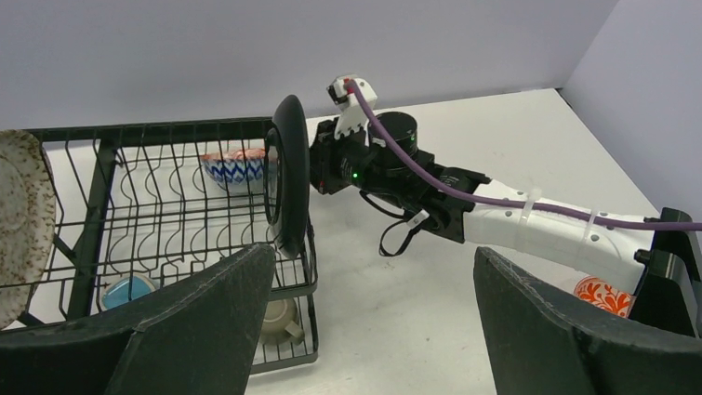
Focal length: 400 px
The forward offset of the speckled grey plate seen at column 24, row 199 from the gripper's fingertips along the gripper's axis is 14.1 centimetres.
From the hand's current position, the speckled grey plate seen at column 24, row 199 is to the left.
